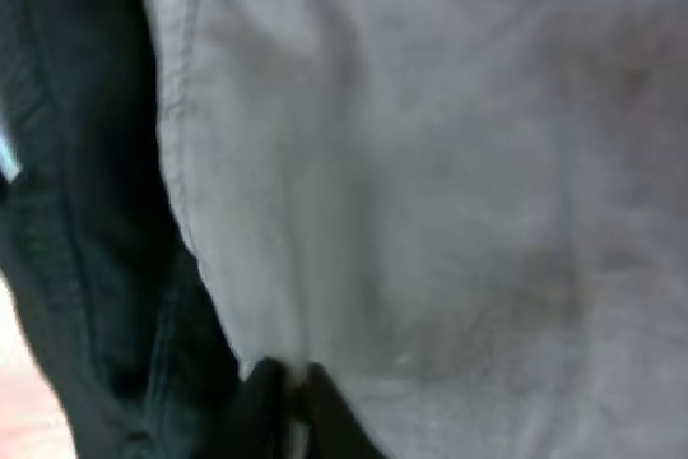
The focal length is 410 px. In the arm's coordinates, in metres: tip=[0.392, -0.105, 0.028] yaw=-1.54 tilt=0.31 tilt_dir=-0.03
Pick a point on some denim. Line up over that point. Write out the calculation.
Denim: at (47, 193)
Spot straight below the gripper: (287, 338)
Gap right in the picture ≈ -0.056 m
Gap up in the picture ≈ 0.042 m
Picture right, in the arm's axes = (cos(yaw), sin(yaw)) = (cos(-1.54), sin(-1.54)) = (0.031, -1.000)
Picture up, in the arm's axes = (-sin(yaw), cos(yaw)) = (1.000, 0.031)
Move = gap right × picture right + gap up × picture up = -0.056 × (0.031, -1.000) + 0.042 × (1.000, 0.031) = (0.040, 0.057) m
Target = tip + move = (0.392, -0.105) + (0.040, 0.057) = (0.432, -0.048) m
Distance to move = √(0.040² + 0.057²) = 0.070 m
Lined up before the move (within 0.02 m)? 0.070 ≥ 0.02, so no
